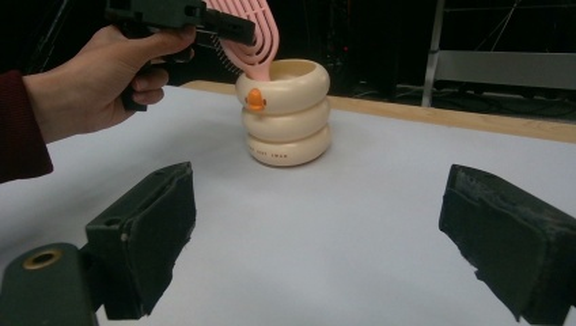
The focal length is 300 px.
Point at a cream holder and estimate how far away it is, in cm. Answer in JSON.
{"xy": [287, 105], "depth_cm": 29.0}
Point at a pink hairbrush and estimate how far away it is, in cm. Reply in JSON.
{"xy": [250, 57], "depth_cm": 30.7}
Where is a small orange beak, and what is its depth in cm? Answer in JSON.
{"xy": [254, 101], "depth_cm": 28.9}
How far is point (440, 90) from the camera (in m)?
1.913
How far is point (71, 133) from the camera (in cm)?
26.0
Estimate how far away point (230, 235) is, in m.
0.257
